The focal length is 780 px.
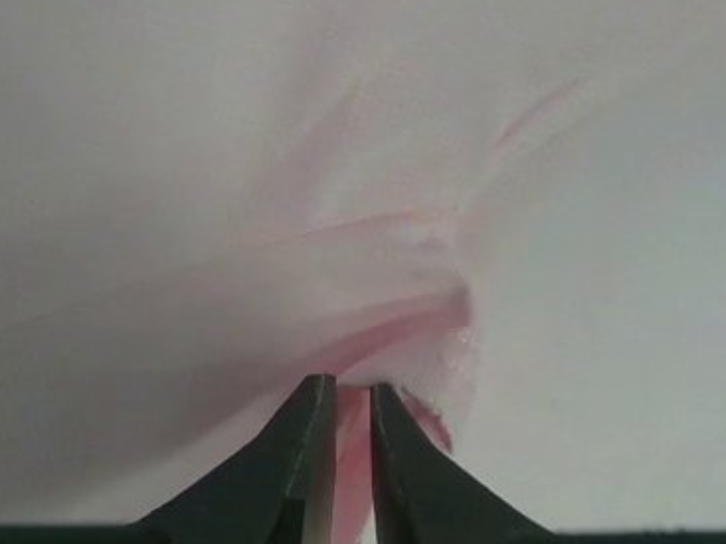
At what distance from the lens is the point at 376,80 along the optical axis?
0.148m

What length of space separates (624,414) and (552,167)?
80 mm

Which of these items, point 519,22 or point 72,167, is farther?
point 519,22

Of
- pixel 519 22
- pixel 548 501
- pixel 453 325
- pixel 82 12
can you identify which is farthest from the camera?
pixel 548 501

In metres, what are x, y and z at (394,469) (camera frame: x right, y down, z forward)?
(0.004, 0.025, 0.097)

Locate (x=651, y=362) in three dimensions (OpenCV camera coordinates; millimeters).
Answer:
(78, 25, 209)

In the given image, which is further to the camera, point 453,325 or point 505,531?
point 453,325

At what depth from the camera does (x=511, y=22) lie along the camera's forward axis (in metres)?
0.154

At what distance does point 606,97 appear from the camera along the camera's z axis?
17.0cm

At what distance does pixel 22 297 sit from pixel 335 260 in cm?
5.9

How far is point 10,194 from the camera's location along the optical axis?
0.129 metres

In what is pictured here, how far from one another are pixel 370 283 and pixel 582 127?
58mm

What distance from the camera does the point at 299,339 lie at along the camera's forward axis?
0.162 meters

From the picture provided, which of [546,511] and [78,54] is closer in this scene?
[78,54]

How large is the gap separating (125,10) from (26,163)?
3.0 centimetres

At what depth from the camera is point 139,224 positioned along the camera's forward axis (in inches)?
5.49

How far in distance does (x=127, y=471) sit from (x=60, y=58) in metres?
0.082

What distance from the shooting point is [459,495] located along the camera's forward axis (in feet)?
0.290

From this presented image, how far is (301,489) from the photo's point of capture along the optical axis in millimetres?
96

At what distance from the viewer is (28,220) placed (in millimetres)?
132

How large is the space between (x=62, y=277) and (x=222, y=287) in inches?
1.16

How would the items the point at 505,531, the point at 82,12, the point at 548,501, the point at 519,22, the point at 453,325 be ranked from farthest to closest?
1. the point at 548,501
2. the point at 453,325
3. the point at 519,22
4. the point at 82,12
5. the point at 505,531

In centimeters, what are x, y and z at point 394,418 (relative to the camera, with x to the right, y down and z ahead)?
(0.5, 2.3, 11.9)
